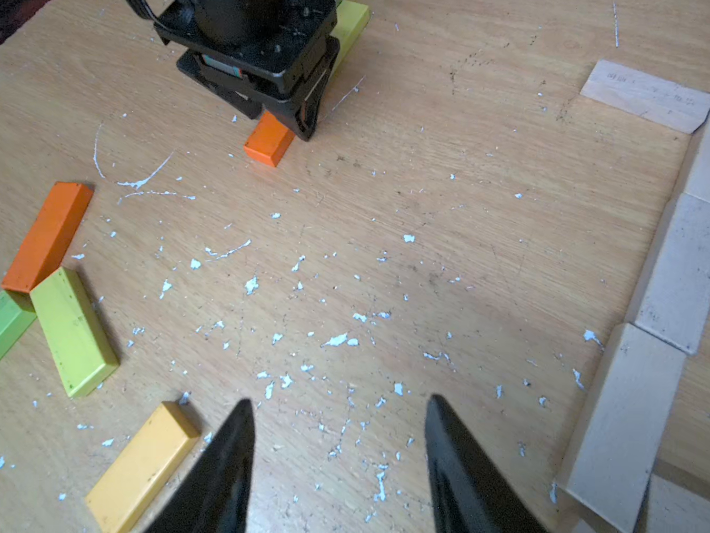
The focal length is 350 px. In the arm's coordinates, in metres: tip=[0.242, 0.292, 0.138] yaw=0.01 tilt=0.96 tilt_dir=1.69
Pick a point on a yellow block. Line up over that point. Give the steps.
Yellow block: pixel (148, 461)
Spot straight below the gripper: (368, 417)
Gap right in the image: about -0.127 m
Gap up in the image: about -0.022 m
Image right, in the arm's axes = (cos(yaw), sin(yaw)) = (cos(0.01), sin(0.01)) = (1.000, 0.010)
Image up, in the arm's axes = (-sin(yaw), cos(yaw)) = (-0.010, 1.000)
Move = gap right * image right + gap up * image up = -0.127 * (1.000, 0.010) + (-0.022) * (-0.010, 1.000) = (-0.127, -0.023) m
New position = tip + move = (0.242, 0.292) + (-0.127, -0.023) = (0.115, 0.269) m
Length of the move = sqrt((-0.127)^2 + (-0.023)^2) = 0.129 m
Lined up already (within 0.02 m)? 0.129 >= 0.02, so no
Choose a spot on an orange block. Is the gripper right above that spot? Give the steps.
Orange block: pixel (46, 242)
Spot straight below the gripper: (368, 417)
Gap right in the image: about -0.251 m
Gap up in the image: about 0.115 m
Image right, in the arm's axes = (cos(yaw), sin(yaw)) = (cos(0.01), sin(0.01)) = (1.000, 0.010)
Image up, in the arm's axes = (-sin(yaw), cos(yaw)) = (-0.010, 1.000)
Move = gap right * image right + gap up * image up = -0.251 * (1.000, 0.010) + 0.115 * (-0.010, 1.000) = (-0.252, 0.112) m
New position = tip + move = (0.242, 0.292) + (-0.252, 0.112) = (-0.010, 0.404) m
Length of the move = sqrt((-0.252)^2 + 0.112^2) = 0.276 m
Lined up (within 0.02 m)? 0.276 >= 0.02, so no
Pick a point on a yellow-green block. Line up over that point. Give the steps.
Yellow-green block: pixel (74, 334)
Spot straight below the gripper: (368, 417)
Gap right in the image: about -0.201 m
Gap up in the image: about 0.047 m
Image right, in the arm's axes = (cos(yaw), sin(yaw)) = (cos(0.01), sin(0.01)) = (1.000, 0.010)
Image up, in the arm's axes = (-sin(yaw), cos(yaw)) = (-0.010, 1.000)
Move = gap right * image right + gap up * image up = -0.201 * (1.000, 0.010) + 0.047 * (-0.010, 1.000) = (-0.201, 0.045) m
New position = tip + move = (0.242, 0.292) + (-0.201, 0.045) = (0.041, 0.337) m
Length of the move = sqrt((-0.201)^2 + 0.045^2) = 0.206 m
Lined up already (within 0.02 m)? 0.206 >= 0.02, so no
